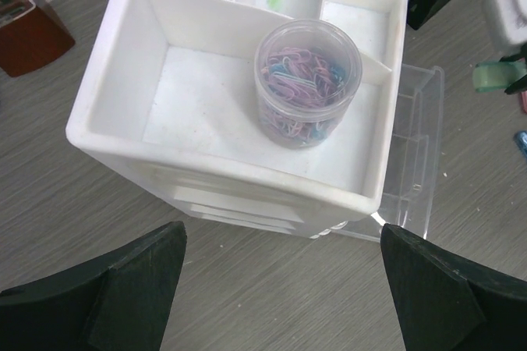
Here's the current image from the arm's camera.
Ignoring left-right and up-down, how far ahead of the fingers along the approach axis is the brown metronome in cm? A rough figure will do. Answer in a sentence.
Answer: The brown metronome lies ahead of the gripper tips, along the gripper axis, by 31 cm.
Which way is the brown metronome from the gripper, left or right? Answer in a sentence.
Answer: To grasp the brown metronome, the jaws have to slide left.
